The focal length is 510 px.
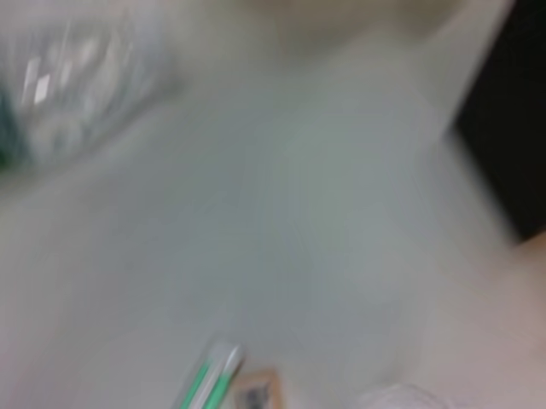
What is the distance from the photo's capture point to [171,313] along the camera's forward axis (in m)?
0.282

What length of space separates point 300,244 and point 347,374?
0.072 meters

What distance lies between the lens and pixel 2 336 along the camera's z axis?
0.944ft

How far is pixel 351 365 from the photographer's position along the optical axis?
0.262 meters

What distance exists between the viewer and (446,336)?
26.1 cm

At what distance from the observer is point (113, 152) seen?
32.2 cm

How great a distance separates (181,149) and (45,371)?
145 millimetres

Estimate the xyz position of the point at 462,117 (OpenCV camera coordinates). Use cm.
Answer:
(10.3, -5.0, 29.1)

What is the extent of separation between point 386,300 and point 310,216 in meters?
0.062

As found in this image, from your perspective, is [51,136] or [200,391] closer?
[200,391]

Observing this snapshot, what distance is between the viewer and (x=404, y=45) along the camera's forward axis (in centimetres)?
32.7

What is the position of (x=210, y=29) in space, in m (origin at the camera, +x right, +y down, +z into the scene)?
(-0.046, -0.118, 0.348)

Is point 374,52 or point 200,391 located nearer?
point 200,391

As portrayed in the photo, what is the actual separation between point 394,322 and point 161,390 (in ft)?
0.411

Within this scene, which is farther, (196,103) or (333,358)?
(196,103)

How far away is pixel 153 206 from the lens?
0.305 metres

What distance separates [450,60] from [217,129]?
0.489 ft

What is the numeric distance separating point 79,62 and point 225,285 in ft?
0.619

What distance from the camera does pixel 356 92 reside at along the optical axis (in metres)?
0.319

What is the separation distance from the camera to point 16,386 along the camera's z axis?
0.278 meters

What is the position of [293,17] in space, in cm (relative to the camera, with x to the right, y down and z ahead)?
(0.9, -12.4, 34.2)
